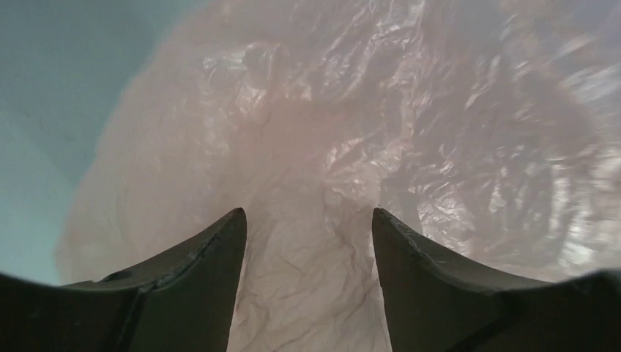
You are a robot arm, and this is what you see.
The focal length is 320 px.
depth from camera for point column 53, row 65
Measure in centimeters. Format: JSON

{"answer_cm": 42.7}

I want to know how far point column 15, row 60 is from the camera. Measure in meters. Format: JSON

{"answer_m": 0.404}

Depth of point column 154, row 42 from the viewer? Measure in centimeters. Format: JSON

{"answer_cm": 51.4}

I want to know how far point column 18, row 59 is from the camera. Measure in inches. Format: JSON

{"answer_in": 16.0}

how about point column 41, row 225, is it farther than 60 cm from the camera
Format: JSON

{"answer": false}

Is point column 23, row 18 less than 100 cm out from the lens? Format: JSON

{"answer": true}

